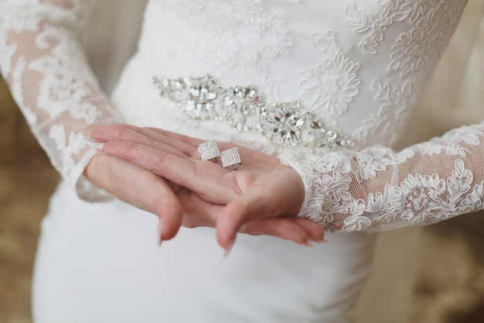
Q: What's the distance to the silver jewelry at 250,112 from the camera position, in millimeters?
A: ~672 millimeters
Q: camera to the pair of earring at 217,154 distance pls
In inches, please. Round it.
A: ~24 inches
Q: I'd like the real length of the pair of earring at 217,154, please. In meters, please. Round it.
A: ~0.03 meters
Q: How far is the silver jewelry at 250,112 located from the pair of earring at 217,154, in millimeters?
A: ~84 millimeters
